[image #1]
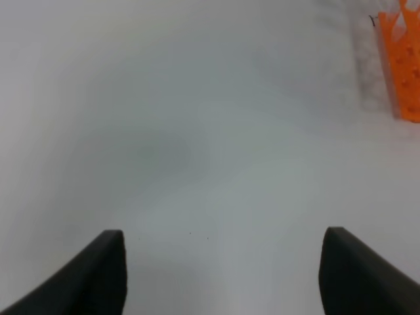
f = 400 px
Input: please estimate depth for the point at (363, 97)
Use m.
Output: 0.402 metres
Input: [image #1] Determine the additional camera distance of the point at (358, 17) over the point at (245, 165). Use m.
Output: 0.075 metres
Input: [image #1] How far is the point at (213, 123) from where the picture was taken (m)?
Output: 0.379 metres
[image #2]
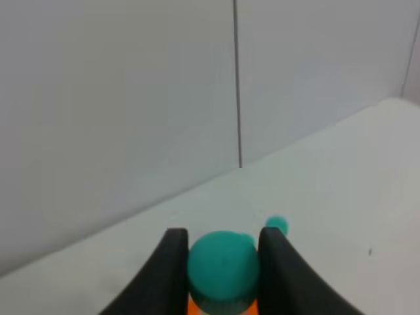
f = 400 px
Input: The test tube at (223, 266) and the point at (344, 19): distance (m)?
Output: 0.594 metres
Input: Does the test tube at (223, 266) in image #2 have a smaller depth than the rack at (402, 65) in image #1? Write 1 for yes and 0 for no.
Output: 1
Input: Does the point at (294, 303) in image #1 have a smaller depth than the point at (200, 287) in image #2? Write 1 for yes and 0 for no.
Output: 0
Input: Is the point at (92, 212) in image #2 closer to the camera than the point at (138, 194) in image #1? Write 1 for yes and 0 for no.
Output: 0
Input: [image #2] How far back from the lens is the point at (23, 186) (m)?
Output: 0.471 metres
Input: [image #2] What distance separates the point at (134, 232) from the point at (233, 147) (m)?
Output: 0.196 metres
